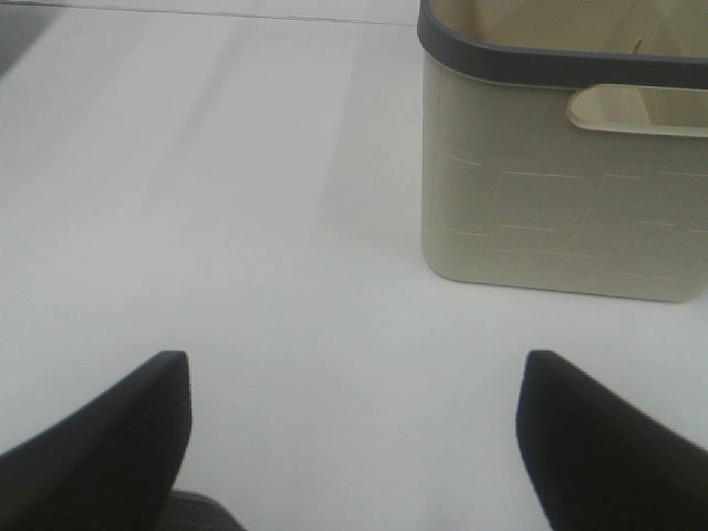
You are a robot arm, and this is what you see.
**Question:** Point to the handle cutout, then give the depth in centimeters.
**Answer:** (636,111), 50.6 cm

